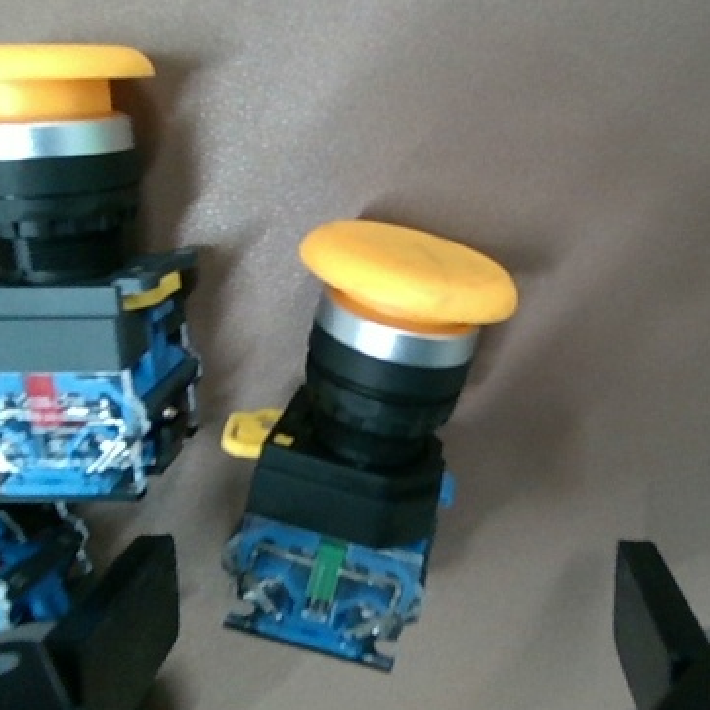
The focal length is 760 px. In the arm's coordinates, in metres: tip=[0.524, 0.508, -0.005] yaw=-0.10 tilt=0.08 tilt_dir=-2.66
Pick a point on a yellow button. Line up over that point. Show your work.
Yellow button: pixel (415, 276)
Spot straight below the gripper: (403, 556)
Offset right in the image ≈ 0.007 m
Offset up in the image ≈ 0.067 m
Image right, in the arm's axes = (cos(yaw), sin(yaw)) = (cos(-0.10), sin(-0.10)) = (0.995, -0.100)
Image up, in the arm's axes = (-sin(yaw), cos(yaw)) = (0.100, 0.995)
Move = offset right × image right + offset up × image up = 0.007 × (0.995, -0.100) + 0.067 × (0.100, 0.995) = (0.014, 0.066) m
Goal = tip + move = (0.524, 0.508) + (0.014, 0.066) = (0.538, 0.574) m
Length of the move = √(0.014² + 0.066²) = 0.067 m
Lined up to begin with (within 0.02 m)? 0.067 ≥ 0.02, so no
